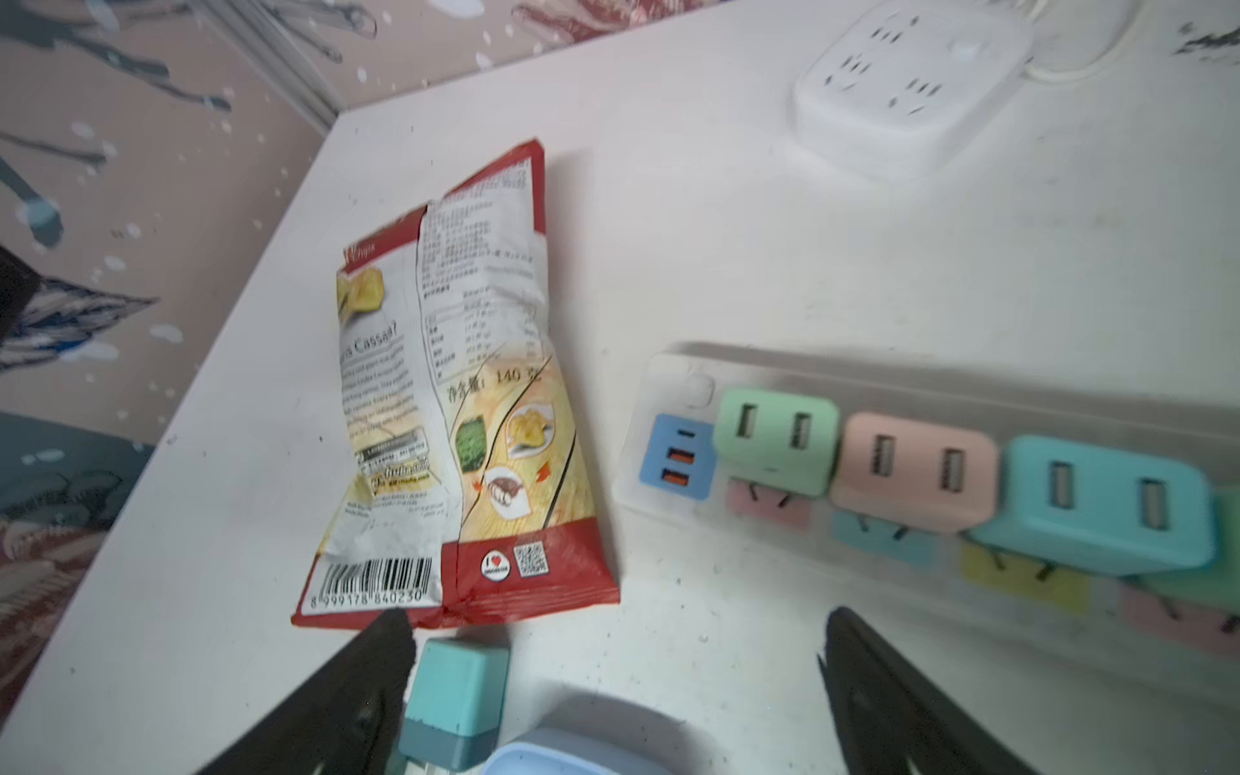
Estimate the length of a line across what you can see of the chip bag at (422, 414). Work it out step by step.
Actual span ≈ 23.6 cm
Edge pixels: (390, 225), (459, 625)
Apparent span = √((459 - 390)² + (625 - 225)²) = 406 px
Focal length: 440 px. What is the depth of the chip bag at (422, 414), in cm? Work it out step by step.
Depth = focal length × actual span / apparent span = 440 × 23.6 / 406 = 25.6 cm
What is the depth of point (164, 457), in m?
0.42
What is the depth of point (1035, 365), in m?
0.19
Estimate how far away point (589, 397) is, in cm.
27.2
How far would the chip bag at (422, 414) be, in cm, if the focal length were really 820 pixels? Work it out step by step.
Depth = focal length × actual span / apparent span = 820 × 23.6 / 406 = 47.7 cm
